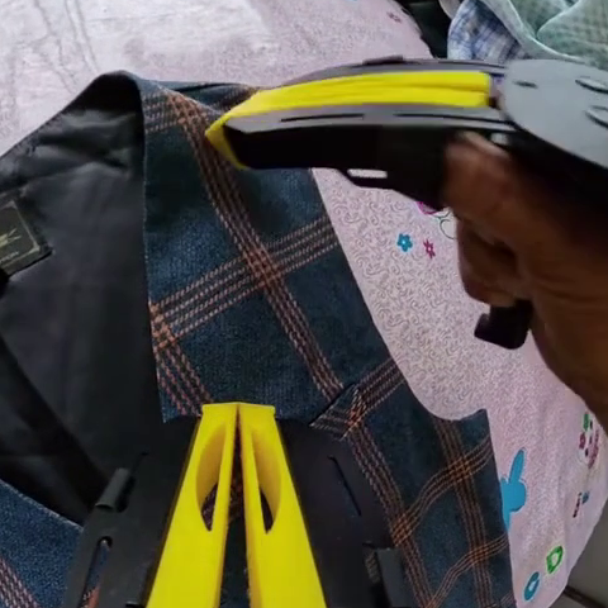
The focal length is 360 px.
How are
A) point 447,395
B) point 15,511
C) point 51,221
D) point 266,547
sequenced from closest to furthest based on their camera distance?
point 266,547
point 15,511
point 51,221
point 447,395

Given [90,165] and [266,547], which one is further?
[90,165]

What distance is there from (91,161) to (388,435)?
231mm

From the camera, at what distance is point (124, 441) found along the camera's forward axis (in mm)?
141

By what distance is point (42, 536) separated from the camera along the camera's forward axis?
0.11 metres

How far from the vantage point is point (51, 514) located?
0.11 m

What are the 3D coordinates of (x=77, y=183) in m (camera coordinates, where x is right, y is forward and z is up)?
(-0.111, 0.160, 0.070)

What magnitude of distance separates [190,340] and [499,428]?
0.29m

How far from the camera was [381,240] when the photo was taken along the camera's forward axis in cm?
25.7

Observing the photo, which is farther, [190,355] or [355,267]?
[355,267]

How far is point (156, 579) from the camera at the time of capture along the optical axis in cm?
5.1

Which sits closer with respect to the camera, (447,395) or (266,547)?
(266,547)

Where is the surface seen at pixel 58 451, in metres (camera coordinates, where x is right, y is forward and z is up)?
(-0.111, 0.125, -0.062)

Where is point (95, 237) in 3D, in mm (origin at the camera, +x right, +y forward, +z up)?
(-99, 157, 38)

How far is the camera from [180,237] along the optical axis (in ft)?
0.57

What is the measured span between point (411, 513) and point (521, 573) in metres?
0.28

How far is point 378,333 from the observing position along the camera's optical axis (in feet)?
0.75

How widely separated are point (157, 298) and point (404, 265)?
177mm

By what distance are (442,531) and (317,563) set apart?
218mm

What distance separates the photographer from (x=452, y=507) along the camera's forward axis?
0.749 feet

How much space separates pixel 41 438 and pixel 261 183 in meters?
0.18

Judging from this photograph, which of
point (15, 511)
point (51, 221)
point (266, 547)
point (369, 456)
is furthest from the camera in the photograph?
point (369, 456)

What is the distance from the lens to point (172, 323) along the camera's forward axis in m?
0.16
